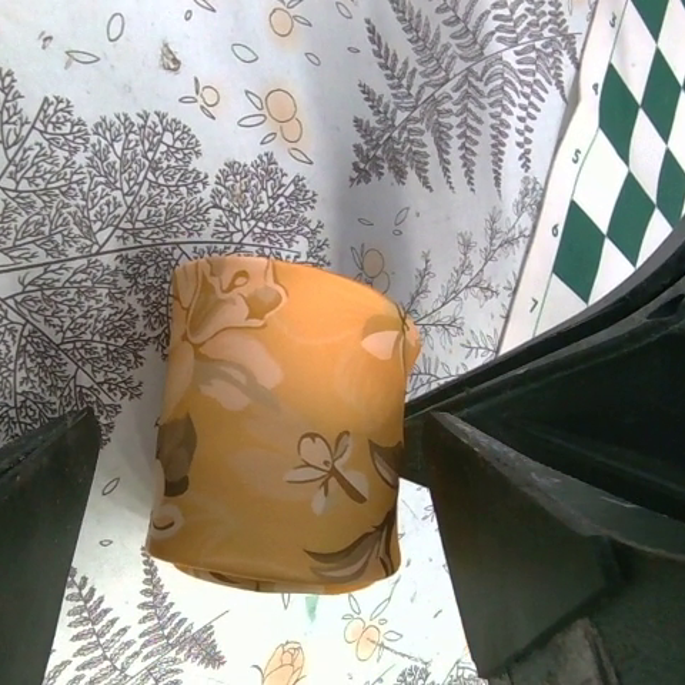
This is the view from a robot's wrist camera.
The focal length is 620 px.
How far would the fingers have to move in a straight line to touch the checkered board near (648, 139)? -> 295 millimetres
